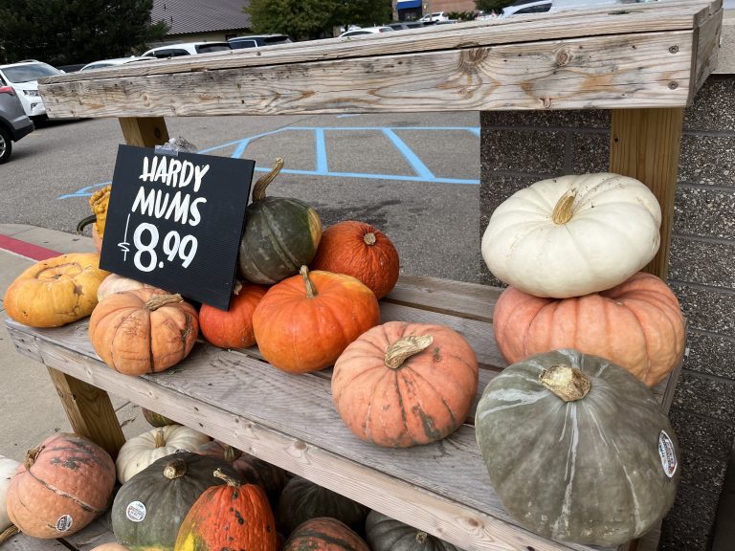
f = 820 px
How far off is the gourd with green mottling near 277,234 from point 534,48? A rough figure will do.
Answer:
about 2 feet
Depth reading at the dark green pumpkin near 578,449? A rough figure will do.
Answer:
about 4 feet
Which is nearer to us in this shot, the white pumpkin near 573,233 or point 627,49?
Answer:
point 627,49
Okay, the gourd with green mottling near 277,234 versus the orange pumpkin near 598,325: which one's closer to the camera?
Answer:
the orange pumpkin
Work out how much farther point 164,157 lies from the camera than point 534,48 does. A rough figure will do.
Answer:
about 2 feet
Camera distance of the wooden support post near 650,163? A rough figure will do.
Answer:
about 5 feet
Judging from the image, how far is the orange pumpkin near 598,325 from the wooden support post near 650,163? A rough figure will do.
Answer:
about 1 foot
